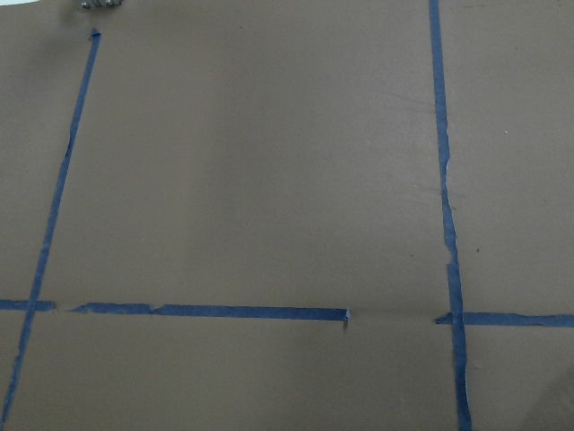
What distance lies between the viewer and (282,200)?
1.309 ft

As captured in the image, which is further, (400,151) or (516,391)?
(400,151)

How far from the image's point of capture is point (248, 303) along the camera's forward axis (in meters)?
0.371

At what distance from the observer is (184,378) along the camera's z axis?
0.358 metres

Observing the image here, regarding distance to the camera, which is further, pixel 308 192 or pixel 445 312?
pixel 308 192

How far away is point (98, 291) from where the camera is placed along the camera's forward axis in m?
0.399

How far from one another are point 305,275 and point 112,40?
14.93 inches

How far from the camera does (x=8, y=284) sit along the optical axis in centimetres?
41.8

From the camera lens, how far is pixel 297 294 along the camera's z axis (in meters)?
0.366

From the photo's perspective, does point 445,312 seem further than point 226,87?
No

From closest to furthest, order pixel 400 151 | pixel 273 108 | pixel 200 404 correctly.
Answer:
1. pixel 200 404
2. pixel 400 151
3. pixel 273 108

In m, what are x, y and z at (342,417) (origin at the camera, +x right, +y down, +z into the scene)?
(0.043, 0.161, 0.328)

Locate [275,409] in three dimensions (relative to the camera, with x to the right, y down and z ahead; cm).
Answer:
(-1.0, 15.9, 33.8)

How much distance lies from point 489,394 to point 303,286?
0.166m

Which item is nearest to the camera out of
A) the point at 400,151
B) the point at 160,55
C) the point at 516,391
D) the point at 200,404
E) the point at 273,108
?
the point at 516,391

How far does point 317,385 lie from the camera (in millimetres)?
339

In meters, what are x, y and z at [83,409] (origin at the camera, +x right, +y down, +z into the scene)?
(-0.179, 0.172, 0.363)

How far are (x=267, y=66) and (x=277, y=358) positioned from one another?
303 mm

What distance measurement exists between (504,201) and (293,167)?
19.3 cm

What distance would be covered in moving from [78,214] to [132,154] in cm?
8.3

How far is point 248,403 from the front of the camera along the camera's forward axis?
343mm

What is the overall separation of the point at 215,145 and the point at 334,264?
17.6 cm

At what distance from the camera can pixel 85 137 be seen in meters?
0.465
